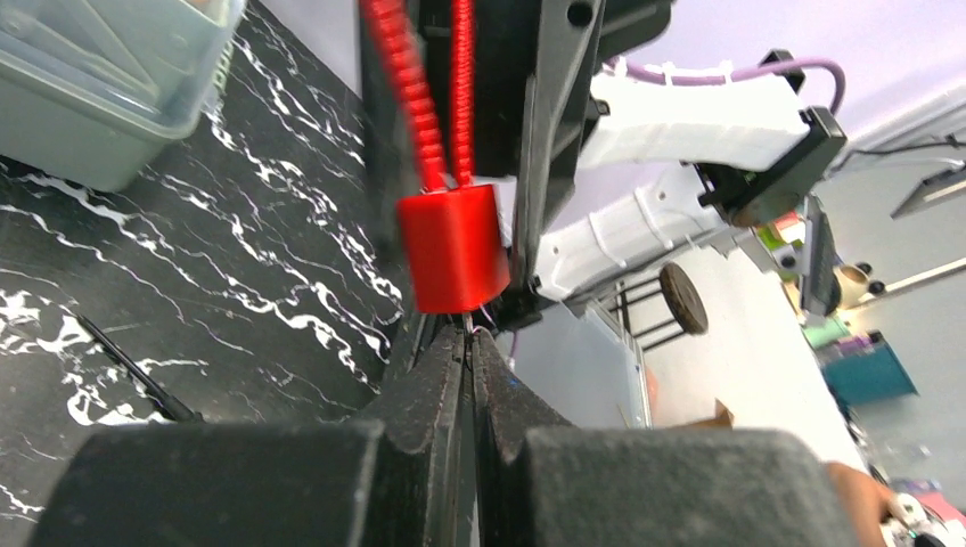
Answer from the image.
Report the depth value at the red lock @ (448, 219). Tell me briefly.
The red lock @ (448, 219) appears at a camera distance of 0.120 m.
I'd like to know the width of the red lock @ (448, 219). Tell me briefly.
From the image, the width of the red lock @ (448, 219) is estimated at 0.026 m.
